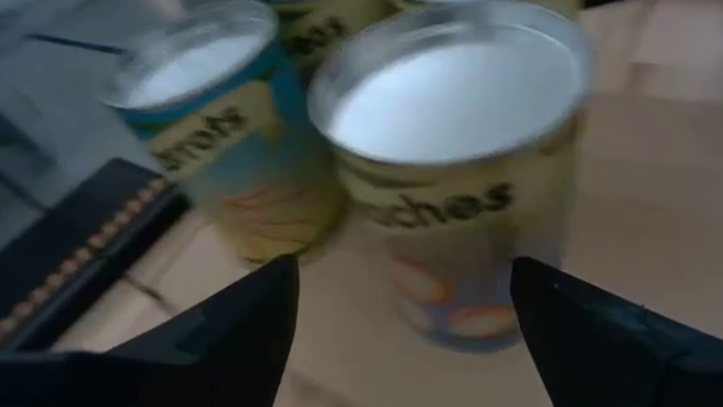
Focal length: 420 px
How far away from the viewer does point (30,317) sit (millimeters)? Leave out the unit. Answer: 259
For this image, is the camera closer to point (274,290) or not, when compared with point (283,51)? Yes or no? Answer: yes
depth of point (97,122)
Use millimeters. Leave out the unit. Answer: 1981
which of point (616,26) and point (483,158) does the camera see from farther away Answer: point (616,26)
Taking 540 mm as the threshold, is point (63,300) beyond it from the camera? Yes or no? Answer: no
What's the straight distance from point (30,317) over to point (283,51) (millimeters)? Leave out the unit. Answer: 239
